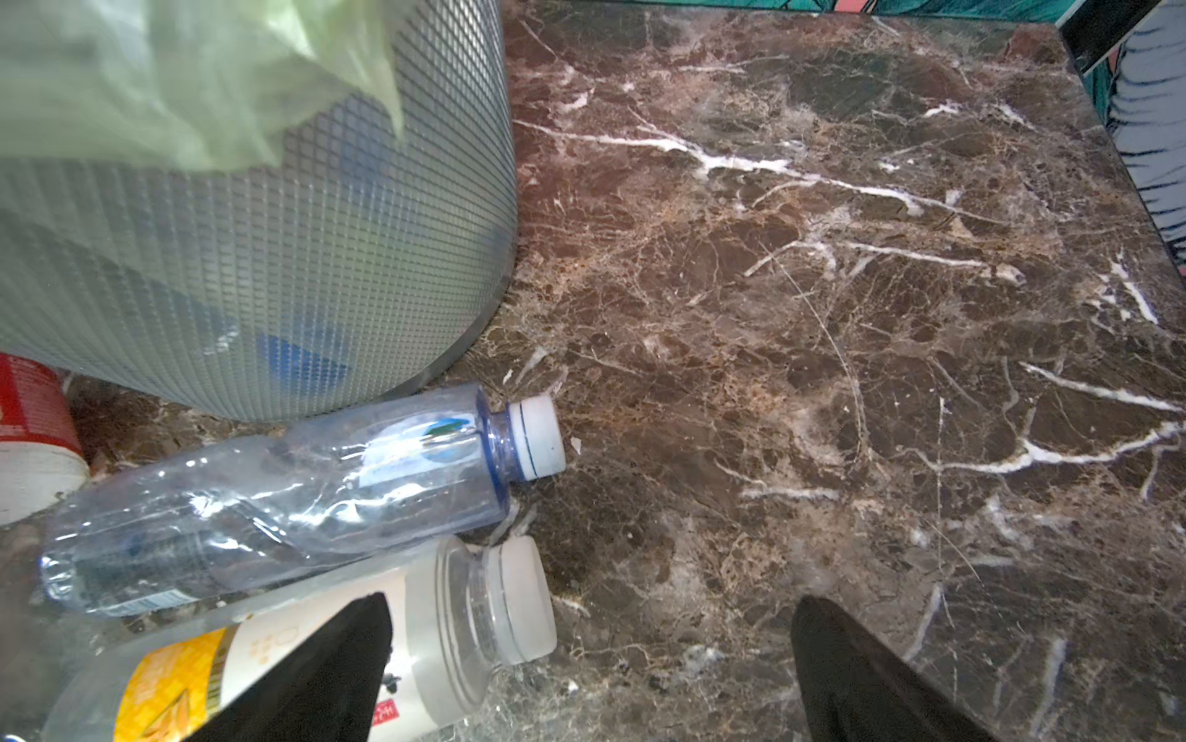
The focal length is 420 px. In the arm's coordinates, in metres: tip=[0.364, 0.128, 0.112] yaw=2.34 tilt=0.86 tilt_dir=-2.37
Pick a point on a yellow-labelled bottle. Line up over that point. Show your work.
Yellow-labelled bottle: pixel (450, 617)
Going straight down, the gripper lands at: (584, 596)
Gap right in the picture ≈ -0.043 m
Gap up in the picture ≈ -0.003 m
Picture right, in the arm's axes = (cos(yaw), sin(yaw)) = (cos(2.34), sin(2.34)) = (-0.696, 0.718)
Picture up, in the arm's axes = (-sin(yaw), cos(yaw)) = (-0.718, -0.696)
Move = gap right × picture right + gap up × picture up = -0.043 × (-0.696, 0.718) + (-0.003) × (-0.718, -0.696) = (0.032, -0.029) m
New position = tip + move = (0.364, 0.128) + (0.032, -0.029) = (0.396, 0.099) m
Distance to move = √(0.032² + (-0.029)²) = 0.043 m
Lined up before moving (within 0.02 m)? 0.043 ≥ 0.02, so no
